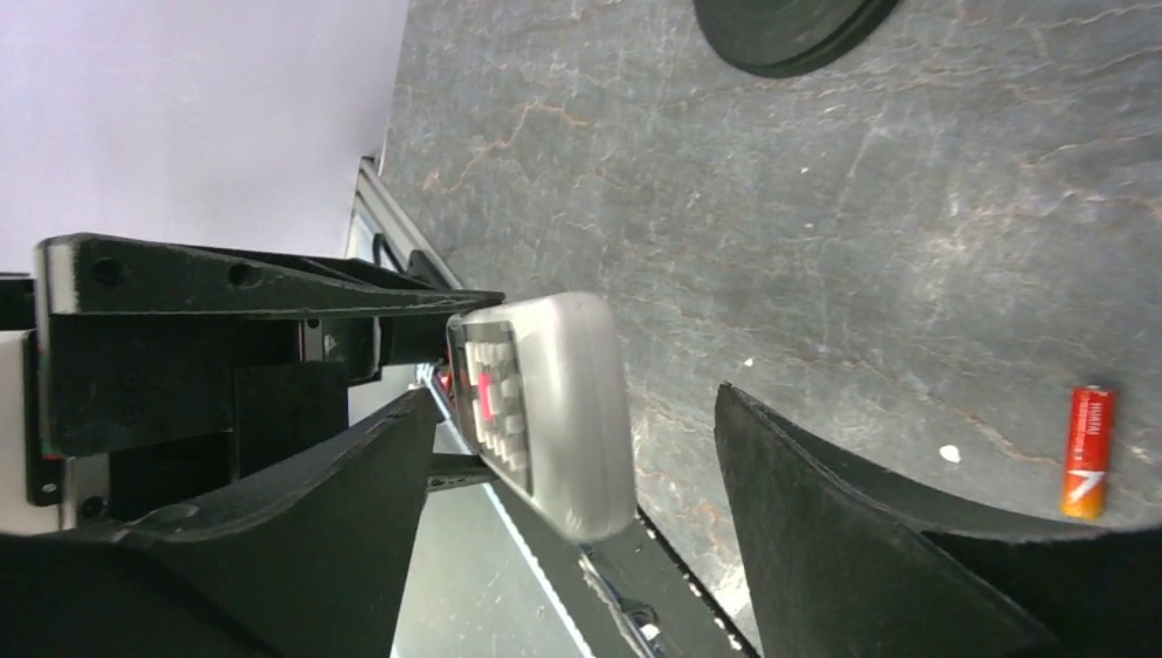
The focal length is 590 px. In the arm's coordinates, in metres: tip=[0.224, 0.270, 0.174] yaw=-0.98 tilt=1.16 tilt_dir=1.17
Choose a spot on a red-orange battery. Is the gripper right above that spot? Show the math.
Red-orange battery: pixel (1091, 421)
Where the gripper would land: (572, 398)
Error right in the picture ≈ 0.073 m
Error up in the picture ≈ -0.014 m
Picture right, in the arm's axes = (cos(yaw), sin(yaw)) = (cos(-0.98), sin(-0.98)) = (0.557, -0.830)
Picture up, in the arm's axes = (-sin(yaw), cos(yaw)) = (0.830, 0.557)
Move = error right · picture right + error up · picture up = 0.073 · (0.557, -0.830) + (-0.014) · (0.830, 0.557) = (0.029, -0.068) m
Goal = tip + move = (0.224, 0.270) + (0.029, -0.068) = (0.253, 0.202) m
Distance to move = √(0.029² + (-0.068)²) = 0.074 m
Lined up (within 0.02 m)? 0.074 ≥ 0.02, so no
